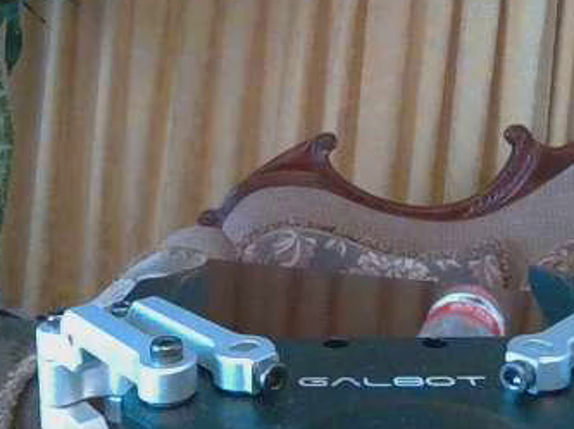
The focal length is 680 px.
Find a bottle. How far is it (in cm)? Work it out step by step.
Position in the image: (464, 312)
Endpoints: (430, 310), (500, 310)
Span in the image = 500 − 430 = 70 px
Real span ≈ 5.7 cm
Depth = focal length × real span / span in the image = 680 × 5.7 / 70 = 55.4 cm
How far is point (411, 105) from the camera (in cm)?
251.1
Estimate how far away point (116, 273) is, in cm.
253.9
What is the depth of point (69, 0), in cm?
245.2
